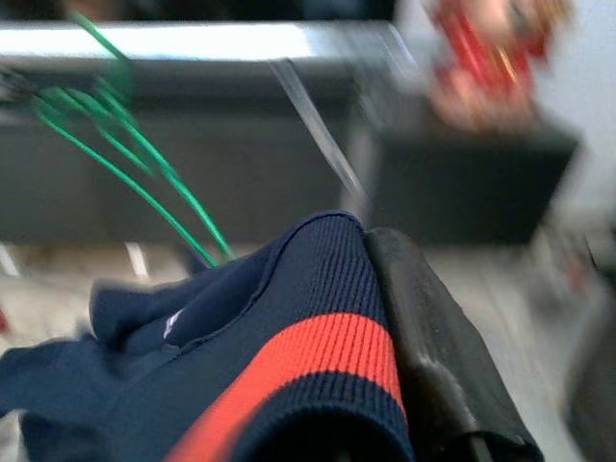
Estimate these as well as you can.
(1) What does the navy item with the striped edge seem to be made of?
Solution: Knitted fabric
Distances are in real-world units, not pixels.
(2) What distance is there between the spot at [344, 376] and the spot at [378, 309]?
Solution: 1.3 cm
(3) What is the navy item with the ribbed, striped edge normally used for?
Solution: It is worn on the body as clothing.
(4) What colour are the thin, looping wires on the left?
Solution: Bright green
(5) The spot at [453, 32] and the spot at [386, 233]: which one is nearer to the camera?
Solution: the spot at [386, 233]
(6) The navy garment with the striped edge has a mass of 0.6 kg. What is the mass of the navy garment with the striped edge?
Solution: 0.6 kg
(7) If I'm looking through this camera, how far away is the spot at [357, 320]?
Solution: 7.0 cm
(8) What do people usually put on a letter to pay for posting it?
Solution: A postage stamp
